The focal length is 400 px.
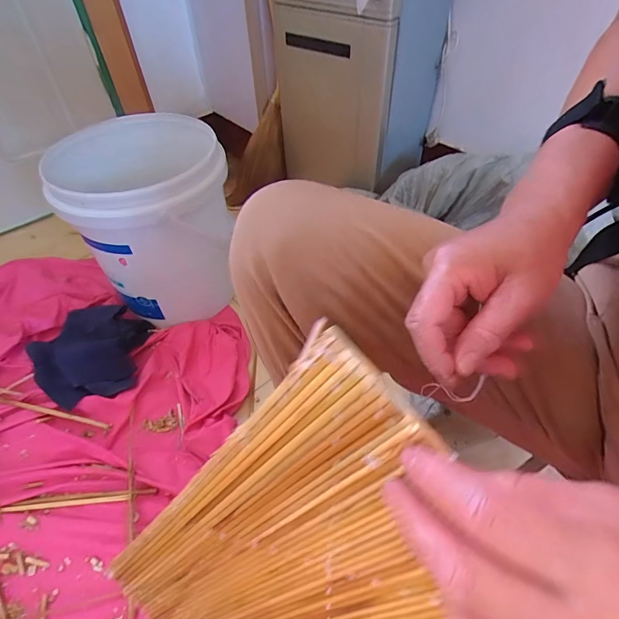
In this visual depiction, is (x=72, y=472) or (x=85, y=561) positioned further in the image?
(x=72, y=472)

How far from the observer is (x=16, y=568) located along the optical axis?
54.3 centimetres

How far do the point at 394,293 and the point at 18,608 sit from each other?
2.076ft

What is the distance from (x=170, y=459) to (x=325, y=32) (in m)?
0.813

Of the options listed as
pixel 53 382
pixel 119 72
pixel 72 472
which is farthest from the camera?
pixel 119 72

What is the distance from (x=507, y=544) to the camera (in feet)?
0.431

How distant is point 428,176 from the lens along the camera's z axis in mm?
860

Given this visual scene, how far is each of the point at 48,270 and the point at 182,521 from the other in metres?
0.803

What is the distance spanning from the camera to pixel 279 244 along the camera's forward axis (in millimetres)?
277

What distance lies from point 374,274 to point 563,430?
0.225 meters

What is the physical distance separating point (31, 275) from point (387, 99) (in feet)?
2.863

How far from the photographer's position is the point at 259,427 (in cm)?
22.6

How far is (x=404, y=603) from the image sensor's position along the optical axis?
0.204 meters

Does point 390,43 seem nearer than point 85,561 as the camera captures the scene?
No

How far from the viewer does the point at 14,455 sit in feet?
2.111

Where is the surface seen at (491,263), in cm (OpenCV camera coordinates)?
(10.6, -2.6, 23.0)

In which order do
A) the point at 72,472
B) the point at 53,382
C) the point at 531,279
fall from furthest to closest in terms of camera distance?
the point at 53,382
the point at 72,472
the point at 531,279

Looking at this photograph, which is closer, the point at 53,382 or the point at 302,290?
the point at 302,290

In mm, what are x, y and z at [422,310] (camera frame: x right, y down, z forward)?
(66, 1, 230)

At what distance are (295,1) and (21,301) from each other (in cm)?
81.7

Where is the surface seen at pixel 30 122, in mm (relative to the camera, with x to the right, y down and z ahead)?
(-679, -455, 964)

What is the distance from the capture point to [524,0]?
945 millimetres

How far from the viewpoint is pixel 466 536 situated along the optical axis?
0.455ft
